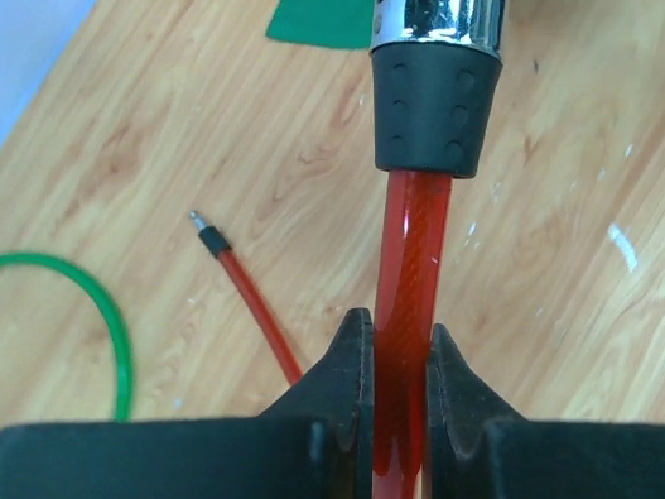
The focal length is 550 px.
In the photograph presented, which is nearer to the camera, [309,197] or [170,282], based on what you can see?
[309,197]

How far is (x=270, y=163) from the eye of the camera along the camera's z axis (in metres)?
0.484

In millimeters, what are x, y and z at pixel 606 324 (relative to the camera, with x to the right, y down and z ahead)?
(184, 50, 344)

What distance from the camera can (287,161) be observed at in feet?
1.570

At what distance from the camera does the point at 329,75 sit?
48.5 centimetres

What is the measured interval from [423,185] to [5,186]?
2.006 feet

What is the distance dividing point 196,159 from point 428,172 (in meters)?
0.445

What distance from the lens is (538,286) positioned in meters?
0.369

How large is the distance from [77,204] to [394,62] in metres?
0.528

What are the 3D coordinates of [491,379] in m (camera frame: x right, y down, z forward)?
(0.111, 0.090, 0.365)

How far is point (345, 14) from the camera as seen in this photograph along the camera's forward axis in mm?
492

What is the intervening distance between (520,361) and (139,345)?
1.040 feet

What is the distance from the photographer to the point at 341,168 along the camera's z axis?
1.495ft

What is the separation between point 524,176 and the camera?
15.47 inches

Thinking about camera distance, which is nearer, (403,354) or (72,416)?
(403,354)

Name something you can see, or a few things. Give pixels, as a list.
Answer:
- red cable [414, 243]

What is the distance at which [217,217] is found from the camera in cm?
49.0

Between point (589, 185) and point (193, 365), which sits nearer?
point (589, 185)
